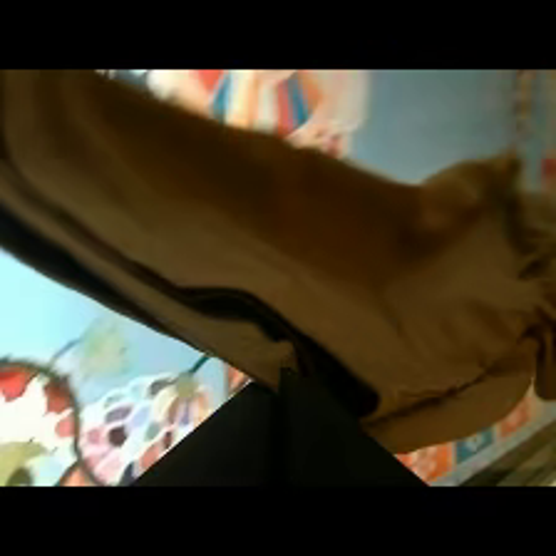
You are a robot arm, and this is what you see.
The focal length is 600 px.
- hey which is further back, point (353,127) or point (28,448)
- point (353,127)
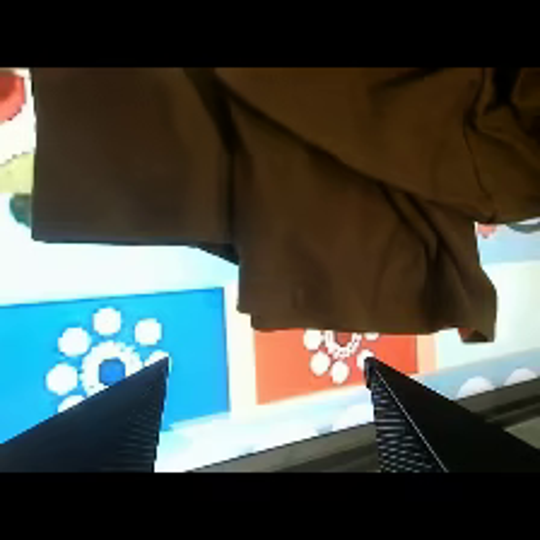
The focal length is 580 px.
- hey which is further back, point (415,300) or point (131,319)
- point (415,300)
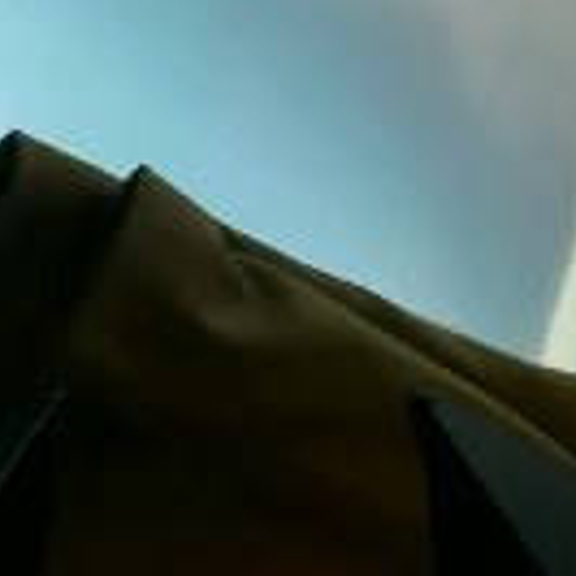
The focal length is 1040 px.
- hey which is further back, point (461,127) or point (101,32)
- point (461,127)
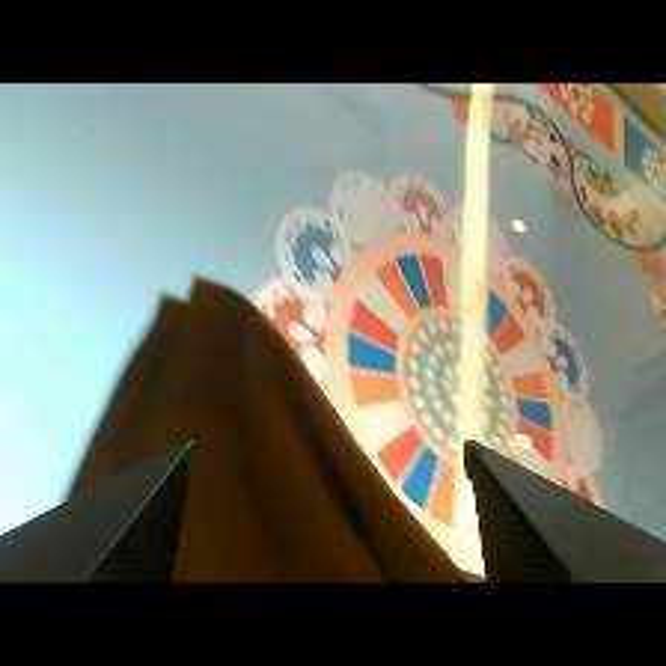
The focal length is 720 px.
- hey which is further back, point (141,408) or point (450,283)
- point (450,283)
